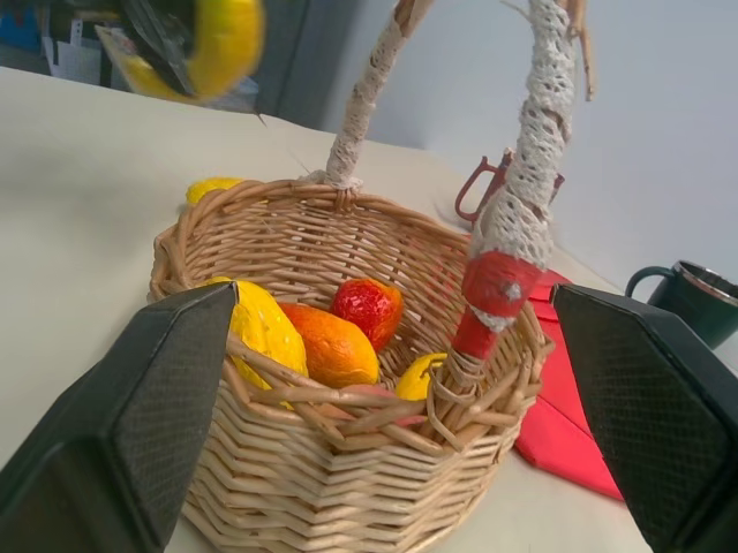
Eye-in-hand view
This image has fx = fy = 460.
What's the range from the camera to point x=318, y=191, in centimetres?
28.4 cm
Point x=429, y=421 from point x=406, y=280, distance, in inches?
7.0 in
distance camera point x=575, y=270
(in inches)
26.9 in
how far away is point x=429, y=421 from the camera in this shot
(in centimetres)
14.3 cm
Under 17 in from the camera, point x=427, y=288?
Yes
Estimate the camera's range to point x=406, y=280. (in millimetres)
315 mm
